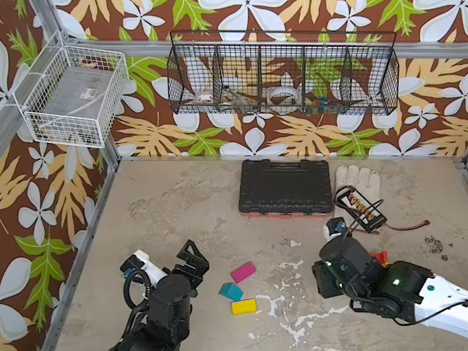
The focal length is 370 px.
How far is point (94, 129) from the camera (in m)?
0.789
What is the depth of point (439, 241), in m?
1.029
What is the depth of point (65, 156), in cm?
99.5
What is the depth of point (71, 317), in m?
0.902
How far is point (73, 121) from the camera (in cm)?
77.5
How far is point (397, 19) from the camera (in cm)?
90.3
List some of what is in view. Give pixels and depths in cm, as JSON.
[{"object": "teal wood block", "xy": [231, 290], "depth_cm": 91.4}, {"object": "magenta wood block", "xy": [247, 270], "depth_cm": 97.0}, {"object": "yellow rectangular wood block", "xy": [238, 307], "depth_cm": 90.7}, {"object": "black plastic tool case", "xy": [302, 188], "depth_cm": 109.8}, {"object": "red black power cable", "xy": [426, 221], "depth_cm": 107.0}, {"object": "white tape roll", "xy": [281, 95], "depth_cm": 100.6}]
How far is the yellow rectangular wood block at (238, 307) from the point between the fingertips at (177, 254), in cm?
20.6
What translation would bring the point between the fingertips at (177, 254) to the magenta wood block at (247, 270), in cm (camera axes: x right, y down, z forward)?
14.6, 6.4, 14.3
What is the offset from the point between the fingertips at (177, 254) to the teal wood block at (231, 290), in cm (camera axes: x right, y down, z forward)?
10.9, 10.3, 8.8
